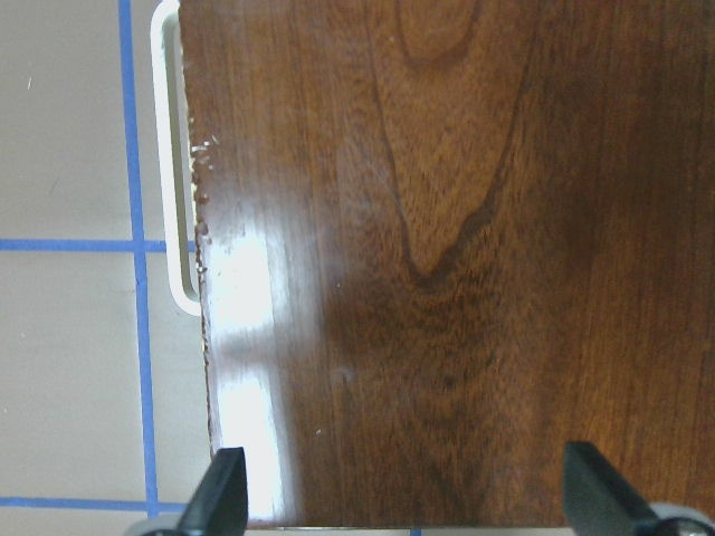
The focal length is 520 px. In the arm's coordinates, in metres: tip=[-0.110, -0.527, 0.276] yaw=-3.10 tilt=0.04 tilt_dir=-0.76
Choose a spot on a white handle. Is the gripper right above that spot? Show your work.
White handle: pixel (164, 21)
Where the gripper would land: (394, 385)
Offset right in the image ≈ -0.113 m
Offset up in the image ≈ 0.178 m
Image right, in the arm's axes = (cos(yaw), sin(yaw)) = (cos(-3.10), sin(-3.10)) = (-0.999, -0.042)
Image up, in the arm's axes = (-sin(yaw), cos(yaw)) = (0.042, -0.999)
Move = offset right * image right + offset up * image up = -0.113 * (-0.999, -0.042) + 0.178 * (0.042, -0.999) = (0.120, -0.173) m
Target = tip + move = (-0.110, -0.527) + (0.120, -0.173) = (0.010, -0.700) m
Distance to move = sqrt(0.120^2 + (-0.173)^2) = 0.211 m
Lined up (within 0.02 m)? 0.211 >= 0.02, so no
